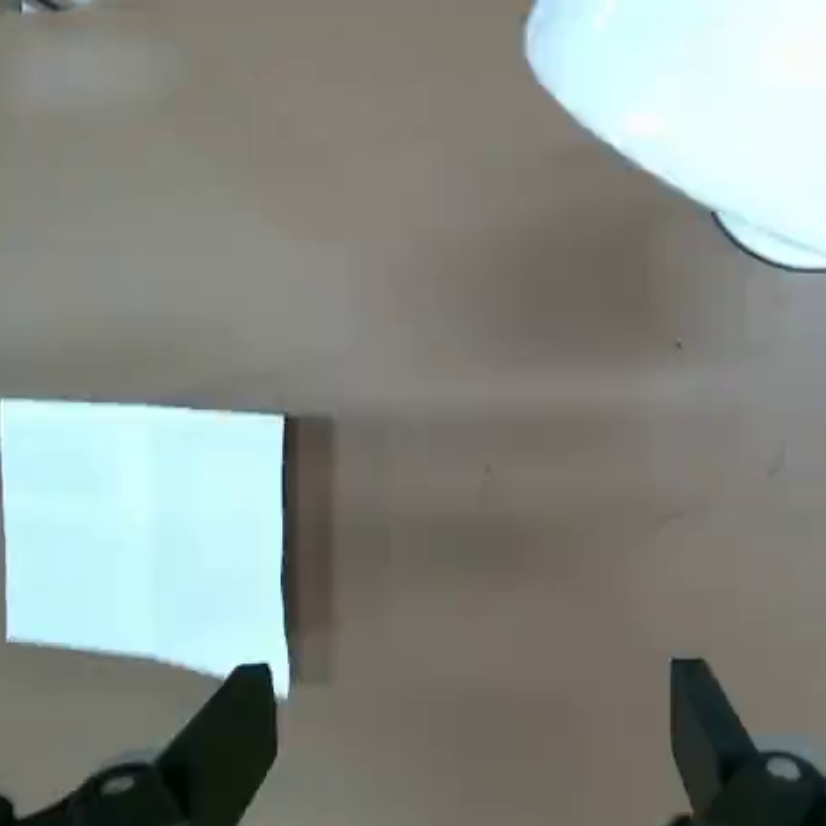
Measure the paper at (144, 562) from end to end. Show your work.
Real span ≈ 20.5 cm
Endpoints: (144, 406), (144, 657)
Span in pixels = 657 - 406 = 251 px
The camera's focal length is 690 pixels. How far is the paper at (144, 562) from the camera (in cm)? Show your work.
Distance = focal length * real span / span in pixels = 690 * 20.5 / 251 = 56.4 cm
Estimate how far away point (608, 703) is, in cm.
46.9
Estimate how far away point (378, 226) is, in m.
0.482
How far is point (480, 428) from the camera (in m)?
0.476
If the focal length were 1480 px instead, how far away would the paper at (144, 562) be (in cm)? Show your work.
Distance = focal length * real span / span in pixels = 1480 * 20.5 / 251 = 120.9 cm
